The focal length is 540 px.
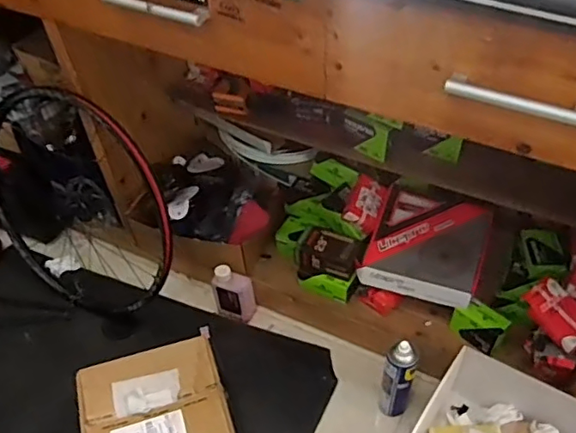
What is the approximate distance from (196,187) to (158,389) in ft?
1.68

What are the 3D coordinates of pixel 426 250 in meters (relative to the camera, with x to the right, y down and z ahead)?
(0.313, 0.080, 1.209)

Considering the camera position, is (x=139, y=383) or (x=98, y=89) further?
(x=98, y=89)

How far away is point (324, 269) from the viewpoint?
126.7cm

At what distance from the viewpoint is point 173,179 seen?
1.43 metres

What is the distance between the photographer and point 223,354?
1.35 metres

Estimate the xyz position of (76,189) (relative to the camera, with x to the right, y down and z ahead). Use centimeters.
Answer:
(-50.6, -5.3, 139.7)

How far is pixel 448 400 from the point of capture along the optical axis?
1.20m

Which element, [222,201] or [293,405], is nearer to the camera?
[293,405]

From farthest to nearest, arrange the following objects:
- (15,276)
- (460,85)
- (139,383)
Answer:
(15,276), (139,383), (460,85)

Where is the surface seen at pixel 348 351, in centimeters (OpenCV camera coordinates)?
(15.1, 33.6, 129.7)

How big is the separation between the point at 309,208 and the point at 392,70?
0.65 m

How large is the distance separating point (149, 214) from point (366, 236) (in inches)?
21.45

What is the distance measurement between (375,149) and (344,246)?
0.728ft

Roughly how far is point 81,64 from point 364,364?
0.93 meters

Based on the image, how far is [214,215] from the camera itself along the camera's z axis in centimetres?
135.3

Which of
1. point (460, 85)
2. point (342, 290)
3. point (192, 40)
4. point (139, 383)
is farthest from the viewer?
point (342, 290)

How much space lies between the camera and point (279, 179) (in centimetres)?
150.1

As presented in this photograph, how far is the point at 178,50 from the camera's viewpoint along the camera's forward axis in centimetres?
99.6

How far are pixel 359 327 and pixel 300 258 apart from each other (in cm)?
22.2

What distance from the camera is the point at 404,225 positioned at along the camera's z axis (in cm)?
126.2

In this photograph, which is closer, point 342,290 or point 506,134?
point 506,134

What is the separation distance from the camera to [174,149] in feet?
5.00
